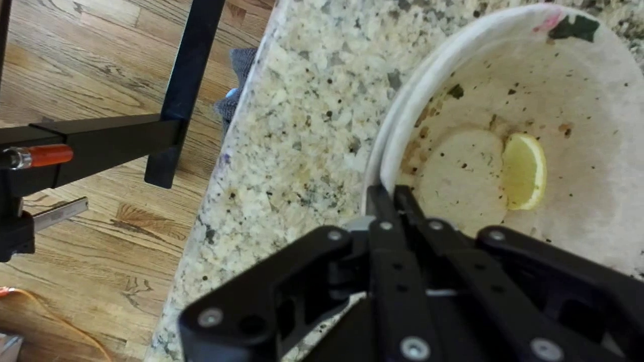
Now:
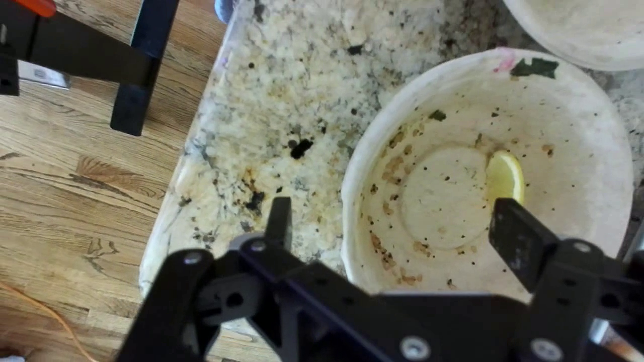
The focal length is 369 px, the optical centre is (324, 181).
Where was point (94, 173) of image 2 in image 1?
[132, 219]
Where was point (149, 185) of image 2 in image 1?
[180, 229]
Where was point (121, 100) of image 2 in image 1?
[153, 159]
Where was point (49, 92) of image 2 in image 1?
hidden
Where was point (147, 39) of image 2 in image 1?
[176, 102]
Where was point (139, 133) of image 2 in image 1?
[169, 186]
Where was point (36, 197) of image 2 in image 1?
[82, 239]
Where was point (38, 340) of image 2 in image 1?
out of view
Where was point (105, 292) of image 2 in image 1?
[141, 326]
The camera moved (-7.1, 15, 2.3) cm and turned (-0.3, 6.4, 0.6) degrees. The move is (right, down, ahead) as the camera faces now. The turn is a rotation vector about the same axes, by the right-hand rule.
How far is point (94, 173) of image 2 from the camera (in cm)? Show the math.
Same point in image 1: (132, 219)
Lens distortion: small
With the camera's turn undone = (132, 219) rotated by (0.3, -6.4, -0.6) degrees = (77, 222)
Parallax in y = 222 - 173 = 49 px
Pixels from centre = 222 - 181 = 41 px
Depth = (focal length * move down - pixels from centre * move ahead) / parallax = (369 * 15 - 41 * 2.3) / 49 = (5535 - 94.3) / 49 = 5440.7 / 49 = 111.0 cm
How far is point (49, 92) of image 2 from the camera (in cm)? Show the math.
Same point in image 1: hidden, so can't triangulate
Estimated depth ≈ 104.9 cm
